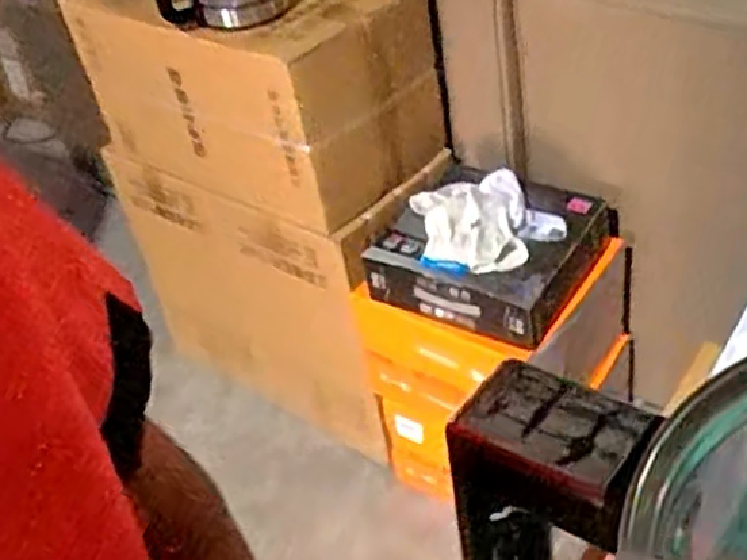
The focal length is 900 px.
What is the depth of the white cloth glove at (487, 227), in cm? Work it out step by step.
Edges: (421, 257), (562, 217)
Physical span ≈ 21.7 cm
Span in the image = sqrt((562 - 421)^2 + (257 - 217)^2) = 147 px
Distance from the camera = focal length * physical span / span in the image = 900 * 21.7 / 147 = 132.9 cm
